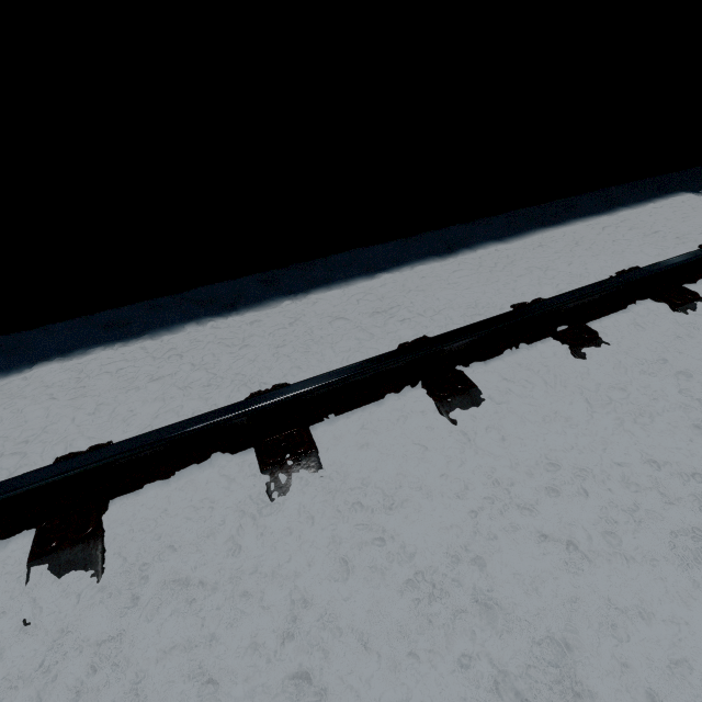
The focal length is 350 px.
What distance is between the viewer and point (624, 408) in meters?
1.63

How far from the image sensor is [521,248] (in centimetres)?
301

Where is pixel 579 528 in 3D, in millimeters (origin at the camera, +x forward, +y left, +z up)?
(1259, -820, -635)

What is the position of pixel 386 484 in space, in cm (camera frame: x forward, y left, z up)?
(143, -15, -54)

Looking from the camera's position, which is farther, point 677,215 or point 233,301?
point 677,215

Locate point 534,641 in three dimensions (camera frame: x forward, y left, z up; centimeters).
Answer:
(103, -54, -85)

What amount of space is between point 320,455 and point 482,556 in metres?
0.70

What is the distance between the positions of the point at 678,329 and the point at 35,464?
3368 mm

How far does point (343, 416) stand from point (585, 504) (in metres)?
1.01

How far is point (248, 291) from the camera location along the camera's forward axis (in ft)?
9.17

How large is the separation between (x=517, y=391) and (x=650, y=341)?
906 mm

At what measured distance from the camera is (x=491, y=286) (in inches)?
96.2

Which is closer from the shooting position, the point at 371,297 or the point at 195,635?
the point at 195,635

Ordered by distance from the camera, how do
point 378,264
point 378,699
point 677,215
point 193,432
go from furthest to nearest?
point 677,215, point 378,264, point 193,432, point 378,699

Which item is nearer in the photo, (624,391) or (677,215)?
(624,391)

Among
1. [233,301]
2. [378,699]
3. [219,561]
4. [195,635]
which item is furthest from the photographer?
[233,301]

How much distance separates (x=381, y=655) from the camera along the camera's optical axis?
3.39 ft

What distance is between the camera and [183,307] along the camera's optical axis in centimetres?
269

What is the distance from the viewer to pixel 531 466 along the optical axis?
4.67ft

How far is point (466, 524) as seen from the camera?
4.20 feet

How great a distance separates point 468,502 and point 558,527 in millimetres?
314

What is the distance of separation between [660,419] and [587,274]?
1240 millimetres

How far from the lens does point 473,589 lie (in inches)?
44.5
